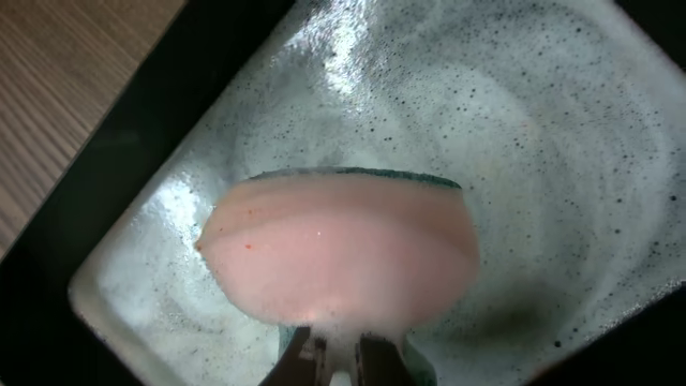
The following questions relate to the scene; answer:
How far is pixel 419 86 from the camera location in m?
0.130

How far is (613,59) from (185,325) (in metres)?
0.206

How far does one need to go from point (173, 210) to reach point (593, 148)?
0.562 feet

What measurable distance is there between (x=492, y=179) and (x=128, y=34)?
165mm

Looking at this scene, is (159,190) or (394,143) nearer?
(394,143)

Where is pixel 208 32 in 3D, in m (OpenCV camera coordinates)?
(-0.046, -0.055, 0.117)

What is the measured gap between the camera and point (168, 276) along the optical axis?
0.163 m

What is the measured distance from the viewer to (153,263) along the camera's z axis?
0.537 ft

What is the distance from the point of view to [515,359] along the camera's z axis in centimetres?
14.1

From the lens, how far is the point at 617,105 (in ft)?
0.391

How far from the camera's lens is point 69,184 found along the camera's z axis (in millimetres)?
125

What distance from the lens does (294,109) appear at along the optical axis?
0.461 feet

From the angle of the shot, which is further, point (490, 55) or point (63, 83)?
point (63, 83)

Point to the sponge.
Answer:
[338, 263]

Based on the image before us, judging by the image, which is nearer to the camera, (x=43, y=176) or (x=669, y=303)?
(x=669, y=303)

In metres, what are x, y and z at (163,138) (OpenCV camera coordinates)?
(-0.074, -0.023, 0.142)

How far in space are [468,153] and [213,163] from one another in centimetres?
10.5

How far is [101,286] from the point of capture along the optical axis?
0.171 m
